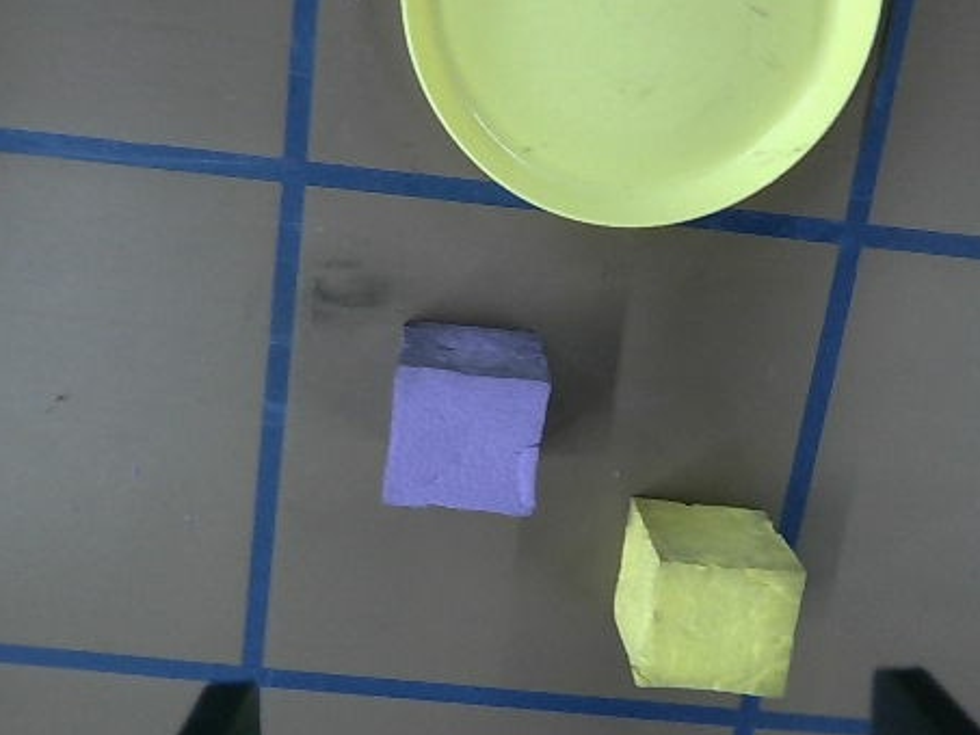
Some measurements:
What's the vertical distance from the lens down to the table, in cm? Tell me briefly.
The lens's height over the table is 42.9 centimetres.
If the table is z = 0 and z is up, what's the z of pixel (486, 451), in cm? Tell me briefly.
Measured up from the table, pixel (486, 451) is at 6.5 centimetres.
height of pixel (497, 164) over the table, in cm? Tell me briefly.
Relative to the table, the height of pixel (497, 164) is 1.8 centimetres.
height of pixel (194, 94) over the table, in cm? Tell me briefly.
Measured up from the table, pixel (194, 94) is at 0.0 centimetres.
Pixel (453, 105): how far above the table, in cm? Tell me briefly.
Relative to the table, the height of pixel (453, 105) is 1.7 centimetres.
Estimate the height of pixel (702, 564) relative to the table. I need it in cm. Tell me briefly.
Measured up from the table, pixel (702, 564) is at 6.0 centimetres.
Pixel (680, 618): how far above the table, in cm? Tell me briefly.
Relative to the table, the height of pixel (680, 618) is 6.2 centimetres.
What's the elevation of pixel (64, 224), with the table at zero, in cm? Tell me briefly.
Pixel (64, 224) is 0.0 centimetres above the table.
